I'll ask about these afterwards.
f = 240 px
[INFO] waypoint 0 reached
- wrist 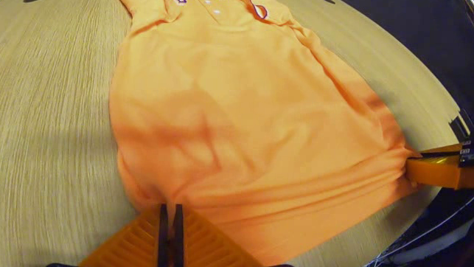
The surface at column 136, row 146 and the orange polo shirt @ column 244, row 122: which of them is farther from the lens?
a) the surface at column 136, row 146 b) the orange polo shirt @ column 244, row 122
b
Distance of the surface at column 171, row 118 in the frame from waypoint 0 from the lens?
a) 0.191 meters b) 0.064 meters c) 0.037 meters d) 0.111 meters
a
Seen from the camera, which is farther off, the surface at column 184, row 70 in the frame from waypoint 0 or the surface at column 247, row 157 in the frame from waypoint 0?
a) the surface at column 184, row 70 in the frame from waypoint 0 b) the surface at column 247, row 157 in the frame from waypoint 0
a
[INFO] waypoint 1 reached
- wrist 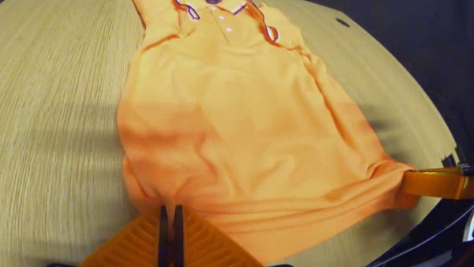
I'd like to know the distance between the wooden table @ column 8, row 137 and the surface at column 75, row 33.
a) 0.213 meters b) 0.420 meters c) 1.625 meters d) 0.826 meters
a
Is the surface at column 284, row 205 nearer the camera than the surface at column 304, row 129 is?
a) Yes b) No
a
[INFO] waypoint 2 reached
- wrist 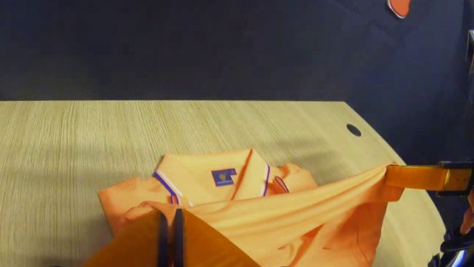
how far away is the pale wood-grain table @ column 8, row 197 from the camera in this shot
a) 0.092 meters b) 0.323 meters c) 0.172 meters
c
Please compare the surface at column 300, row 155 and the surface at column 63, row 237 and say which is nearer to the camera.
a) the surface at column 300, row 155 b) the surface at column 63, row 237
b
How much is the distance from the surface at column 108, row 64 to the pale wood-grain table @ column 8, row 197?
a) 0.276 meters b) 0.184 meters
a
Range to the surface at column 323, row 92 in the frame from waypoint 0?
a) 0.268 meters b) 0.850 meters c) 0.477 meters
a
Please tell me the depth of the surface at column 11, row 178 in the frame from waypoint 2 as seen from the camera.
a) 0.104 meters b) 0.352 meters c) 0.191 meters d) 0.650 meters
c
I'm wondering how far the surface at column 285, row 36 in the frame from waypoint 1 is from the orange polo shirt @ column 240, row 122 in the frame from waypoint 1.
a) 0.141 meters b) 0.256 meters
b
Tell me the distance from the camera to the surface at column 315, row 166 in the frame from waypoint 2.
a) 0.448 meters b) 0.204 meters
a
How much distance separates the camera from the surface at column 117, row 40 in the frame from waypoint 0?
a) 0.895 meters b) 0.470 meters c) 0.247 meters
c
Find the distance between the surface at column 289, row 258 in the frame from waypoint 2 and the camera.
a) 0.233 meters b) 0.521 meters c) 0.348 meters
a
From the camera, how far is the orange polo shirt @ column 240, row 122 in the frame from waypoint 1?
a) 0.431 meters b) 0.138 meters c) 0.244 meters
c
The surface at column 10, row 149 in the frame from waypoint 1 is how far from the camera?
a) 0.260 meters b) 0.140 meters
b
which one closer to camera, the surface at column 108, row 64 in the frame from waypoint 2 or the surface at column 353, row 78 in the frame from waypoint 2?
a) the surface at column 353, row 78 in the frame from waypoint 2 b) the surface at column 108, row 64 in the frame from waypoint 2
b
